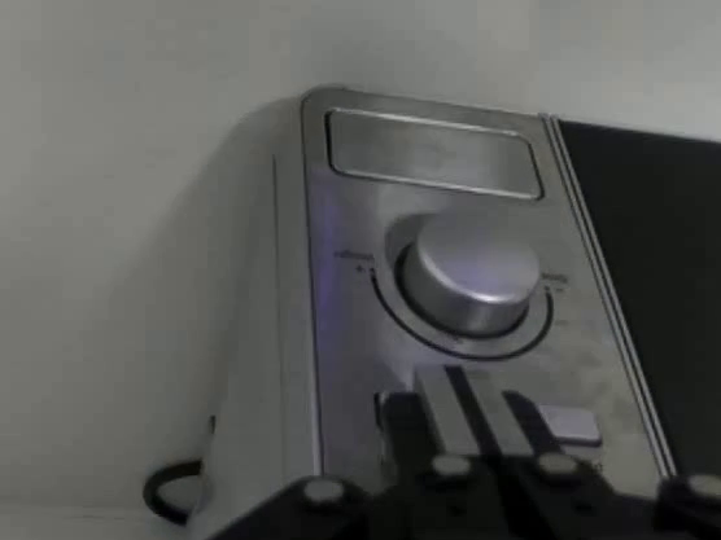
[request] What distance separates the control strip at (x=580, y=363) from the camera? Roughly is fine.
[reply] Roughly 8in.
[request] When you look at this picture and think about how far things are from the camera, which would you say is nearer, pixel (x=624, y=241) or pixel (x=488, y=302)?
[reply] Pixel (x=488, y=302).
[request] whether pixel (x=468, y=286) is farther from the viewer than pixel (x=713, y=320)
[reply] Nope.
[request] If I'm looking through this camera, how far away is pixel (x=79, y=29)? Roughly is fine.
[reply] Roughly 10in.
